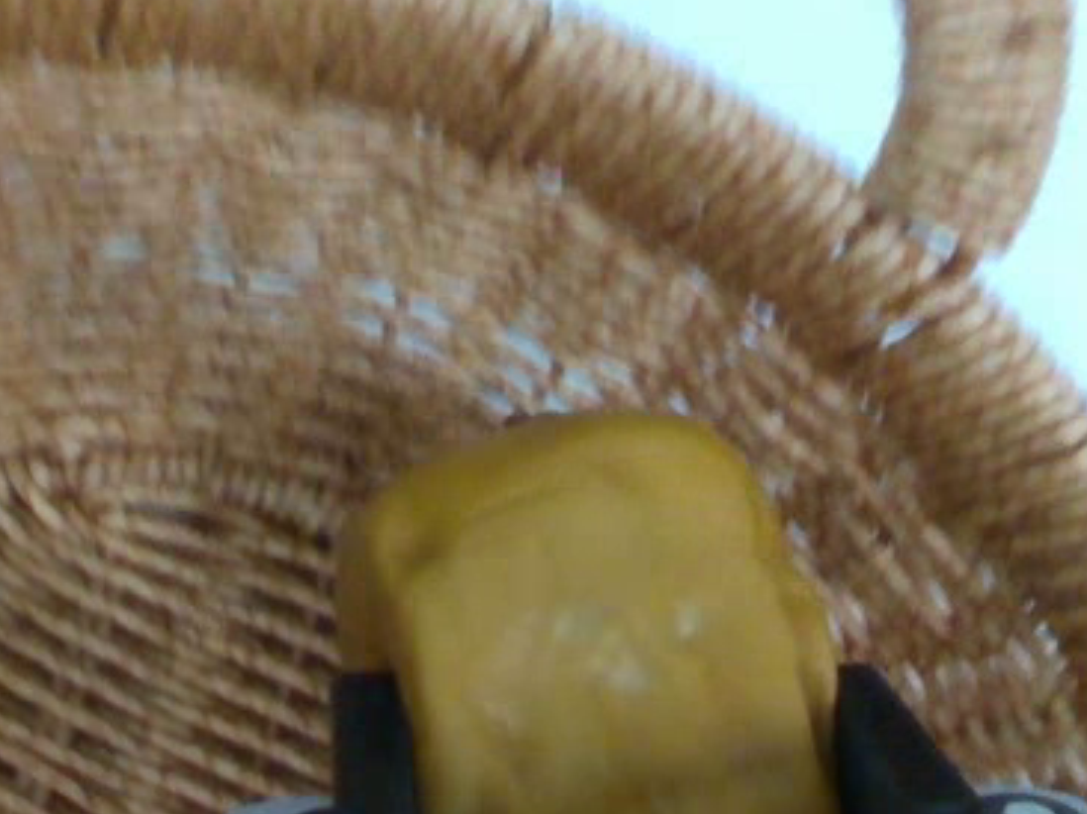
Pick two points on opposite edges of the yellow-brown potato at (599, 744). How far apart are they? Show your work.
Real size ~ 4.3 cm
Opposite edges: (420, 775), (833, 706)
Apparent size = sqrt((833 - 420)**2 + (775 - 706)**2) = 419 px
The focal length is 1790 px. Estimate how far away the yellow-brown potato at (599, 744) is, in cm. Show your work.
Distance = focal length * real size / apparent size = 1790 * 4.3 / 419 = 18.4 cm
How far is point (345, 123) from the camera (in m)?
0.22
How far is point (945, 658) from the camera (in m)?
0.23
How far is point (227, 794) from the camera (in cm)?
25.1
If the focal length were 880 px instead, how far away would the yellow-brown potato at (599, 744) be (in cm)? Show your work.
Distance = focal length * real size / apparent size = 880 * 4.3 / 419 = 9.0 cm
